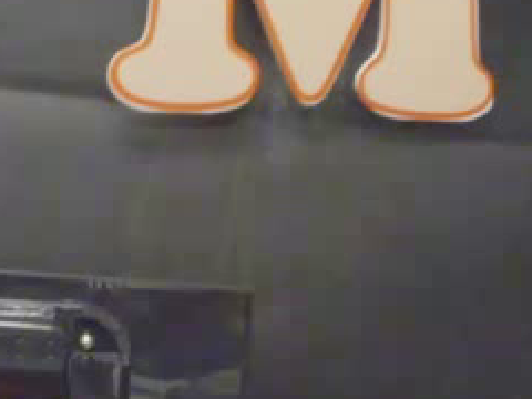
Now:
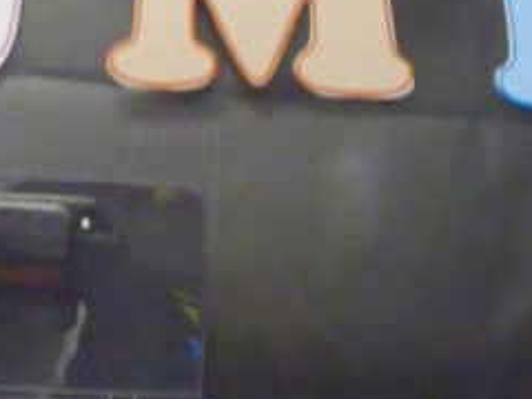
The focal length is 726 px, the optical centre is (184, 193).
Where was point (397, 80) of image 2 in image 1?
[476, 99]
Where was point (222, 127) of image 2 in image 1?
[257, 162]
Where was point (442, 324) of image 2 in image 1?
[483, 393]
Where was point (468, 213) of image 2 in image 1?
[530, 266]
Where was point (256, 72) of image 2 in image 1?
[309, 86]
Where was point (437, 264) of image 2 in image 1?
[489, 328]
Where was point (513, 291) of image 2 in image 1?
out of view
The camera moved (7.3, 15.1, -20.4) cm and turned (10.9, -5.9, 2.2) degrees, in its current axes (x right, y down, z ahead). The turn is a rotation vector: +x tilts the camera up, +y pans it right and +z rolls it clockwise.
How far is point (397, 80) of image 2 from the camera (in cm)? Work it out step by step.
Same point in image 1: (476, 99)
Lens distortion: too large to triangulate
Estimated depth ~ 77.0 cm
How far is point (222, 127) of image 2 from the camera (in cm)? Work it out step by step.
Same point in image 1: (257, 162)
Lens distortion: too large to triangulate
Estimated depth ~ 73.1 cm
